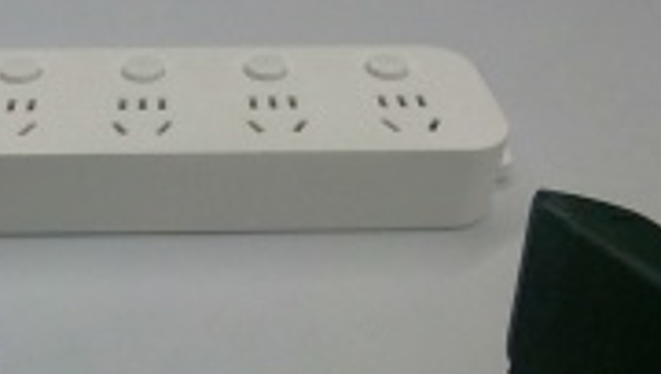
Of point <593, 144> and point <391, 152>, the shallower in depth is point <391, 152>.
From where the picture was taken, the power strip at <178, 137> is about twenty-five centimetres away.
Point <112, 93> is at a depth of twenty-six centimetres.
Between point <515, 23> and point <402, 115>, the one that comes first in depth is point <402, 115>.
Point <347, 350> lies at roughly twenty-two centimetres from the camera.
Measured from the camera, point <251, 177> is twenty-five centimetres away.
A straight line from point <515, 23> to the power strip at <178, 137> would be twenty-two centimetres long.
